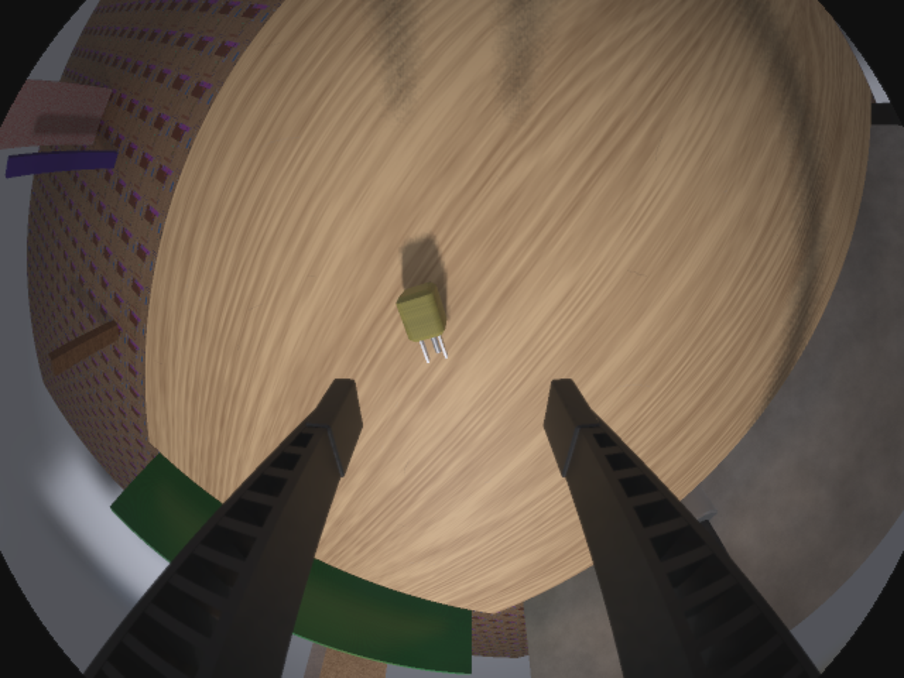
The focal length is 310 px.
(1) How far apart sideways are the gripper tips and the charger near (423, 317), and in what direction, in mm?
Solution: left by 18 mm
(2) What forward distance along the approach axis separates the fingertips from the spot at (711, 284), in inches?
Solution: 4.8 in
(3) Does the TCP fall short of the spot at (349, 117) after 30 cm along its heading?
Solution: nope
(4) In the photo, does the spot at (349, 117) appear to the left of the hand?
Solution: yep
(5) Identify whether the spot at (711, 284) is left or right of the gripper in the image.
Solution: right
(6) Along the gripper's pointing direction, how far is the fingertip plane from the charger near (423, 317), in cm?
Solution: 9.5 cm
